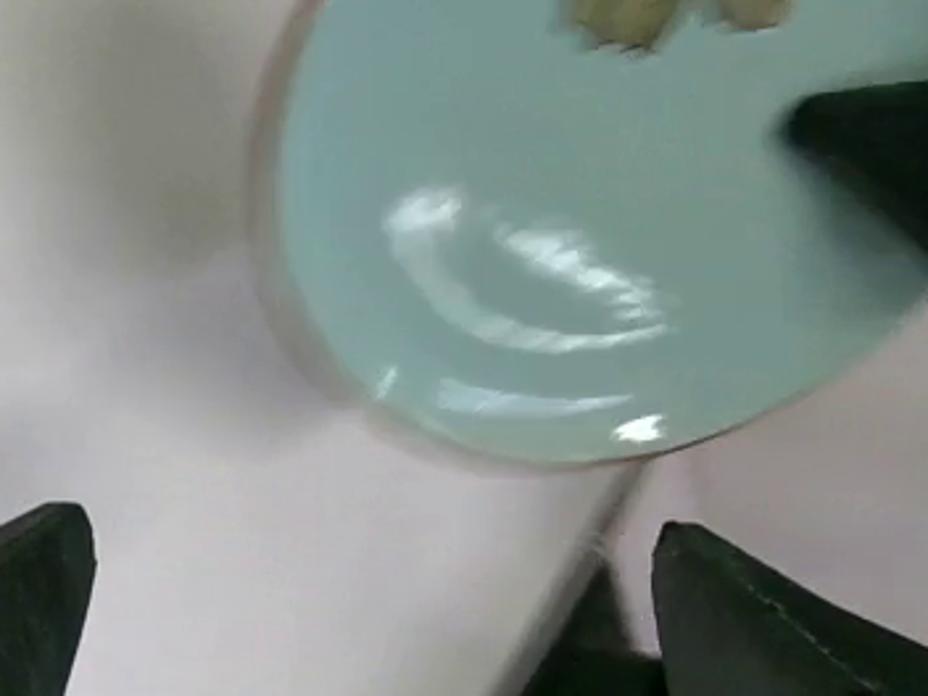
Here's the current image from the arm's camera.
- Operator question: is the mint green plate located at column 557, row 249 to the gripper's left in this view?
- no
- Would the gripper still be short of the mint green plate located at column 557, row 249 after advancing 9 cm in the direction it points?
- yes
